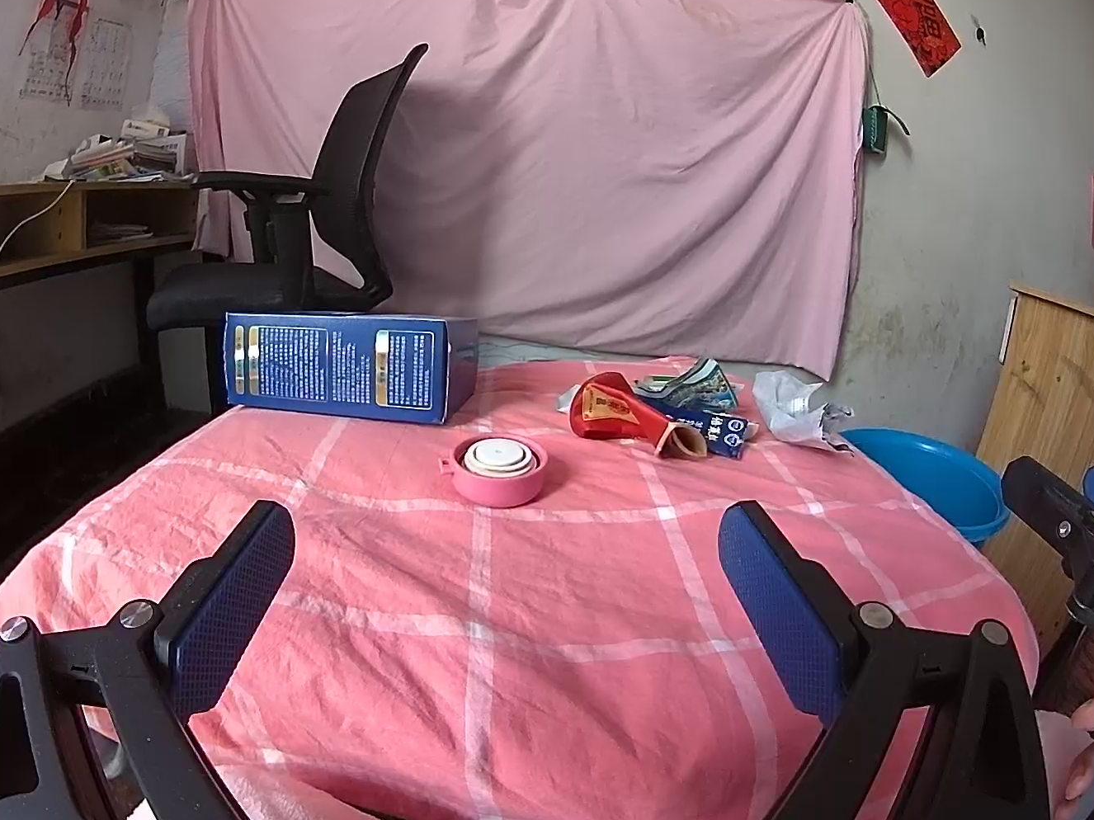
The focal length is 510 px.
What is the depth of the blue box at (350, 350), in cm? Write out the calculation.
True size ≈ 7.4 cm
Endpoints: (347, 415), (353, 314)
Size in the image = √((353 - 347)² + (415 - 314)²) = 101 px
Distance = focal length × true size / size in the image = 510 × 7.4 / 101 = 37.4 cm
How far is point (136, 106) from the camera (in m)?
1.064
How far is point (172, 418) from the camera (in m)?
1.361
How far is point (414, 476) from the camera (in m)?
0.295
